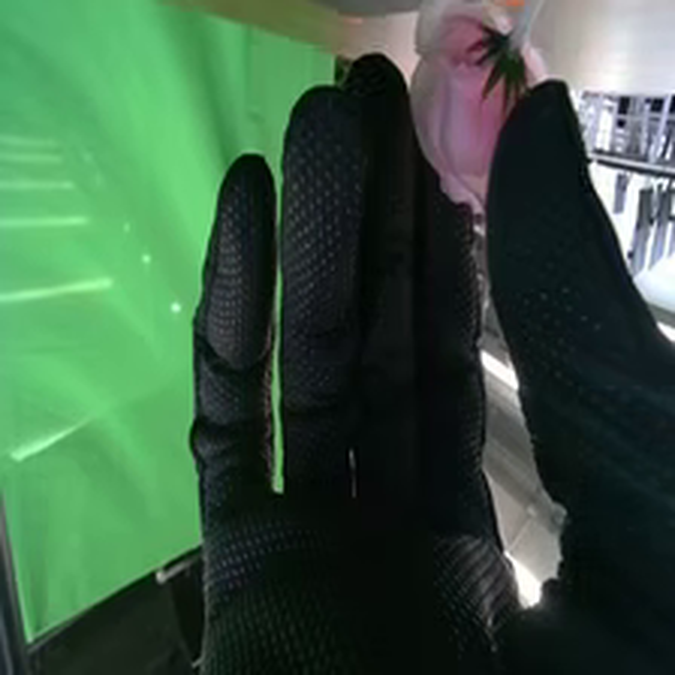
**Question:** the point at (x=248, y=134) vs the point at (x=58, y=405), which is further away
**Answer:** The point at (x=248, y=134).

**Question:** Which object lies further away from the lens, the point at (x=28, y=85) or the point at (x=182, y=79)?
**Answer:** The point at (x=182, y=79).

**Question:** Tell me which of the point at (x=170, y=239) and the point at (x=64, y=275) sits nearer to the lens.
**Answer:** The point at (x=64, y=275).

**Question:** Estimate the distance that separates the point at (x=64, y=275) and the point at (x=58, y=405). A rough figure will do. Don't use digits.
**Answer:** Two hundred six millimetres.

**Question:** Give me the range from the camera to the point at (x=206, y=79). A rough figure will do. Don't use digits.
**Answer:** One thousand twenty-five millimetres.

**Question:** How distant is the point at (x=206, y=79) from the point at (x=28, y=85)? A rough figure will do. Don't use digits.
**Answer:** Four hundred thirteen millimetres.

